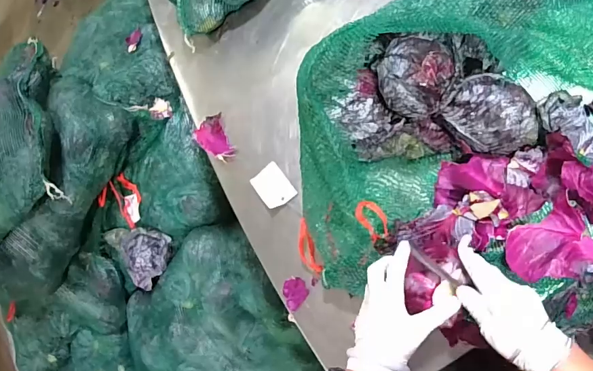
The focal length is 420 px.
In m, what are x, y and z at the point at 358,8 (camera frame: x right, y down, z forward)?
(0.097, -0.316, 0.694)

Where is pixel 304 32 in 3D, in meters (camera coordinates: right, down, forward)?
(0.004, -0.271, 0.712)

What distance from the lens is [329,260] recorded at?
533 mm

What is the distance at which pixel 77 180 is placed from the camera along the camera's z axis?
0.848 m

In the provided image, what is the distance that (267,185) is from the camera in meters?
0.643

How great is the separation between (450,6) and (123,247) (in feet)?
2.915

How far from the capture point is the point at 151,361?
3.064 ft

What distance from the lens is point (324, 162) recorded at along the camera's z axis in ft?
1.710

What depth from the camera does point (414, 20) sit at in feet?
1.661

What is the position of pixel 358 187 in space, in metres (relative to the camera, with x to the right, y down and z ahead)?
(0.077, 0.003, 0.515)

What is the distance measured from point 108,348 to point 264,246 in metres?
0.739

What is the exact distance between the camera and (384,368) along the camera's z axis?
0.394 meters

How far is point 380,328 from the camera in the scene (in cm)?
42.5

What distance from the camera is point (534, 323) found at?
0.358m

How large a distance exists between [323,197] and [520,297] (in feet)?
0.903
